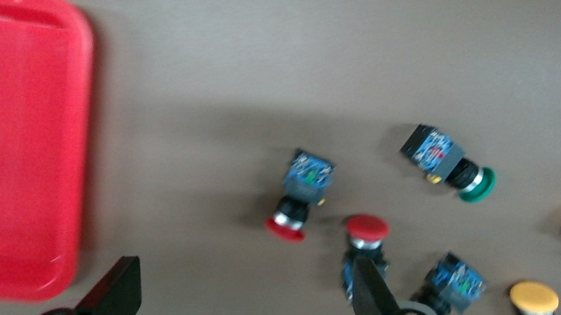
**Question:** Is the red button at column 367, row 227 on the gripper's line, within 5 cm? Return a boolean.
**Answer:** False

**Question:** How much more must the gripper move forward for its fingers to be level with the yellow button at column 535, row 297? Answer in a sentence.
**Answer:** The remaining forward travel before the fingers are even with the yellow button at column 535, row 297 is 18.1 cm.

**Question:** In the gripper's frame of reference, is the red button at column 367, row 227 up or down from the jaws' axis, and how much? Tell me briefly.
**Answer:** Shift 4.2 cm down.

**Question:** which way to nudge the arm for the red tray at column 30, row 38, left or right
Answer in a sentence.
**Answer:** To line up with the red tray, the gripper must shift left.

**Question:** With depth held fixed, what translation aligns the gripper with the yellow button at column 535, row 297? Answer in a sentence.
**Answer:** Before approaching the yellow button at column 535, row 297, the arm must first move 27.2 cm to the right and 12.1 cm down.

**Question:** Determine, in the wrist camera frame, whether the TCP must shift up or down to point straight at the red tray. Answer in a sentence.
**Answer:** Going by the hand-eye camera, the hand must shift toward the red tray up.

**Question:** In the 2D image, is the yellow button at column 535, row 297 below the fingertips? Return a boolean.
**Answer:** True.

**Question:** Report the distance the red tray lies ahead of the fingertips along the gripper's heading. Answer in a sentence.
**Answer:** The gripper's remaining advance to be level with the red tray is 15.5 cm.

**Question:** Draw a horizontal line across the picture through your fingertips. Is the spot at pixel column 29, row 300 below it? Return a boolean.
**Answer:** True.

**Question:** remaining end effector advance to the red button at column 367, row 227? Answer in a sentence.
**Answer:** In the gripper's forward direction, the gap from the tips to the red button at column 367, row 227 measures 16.1 cm.

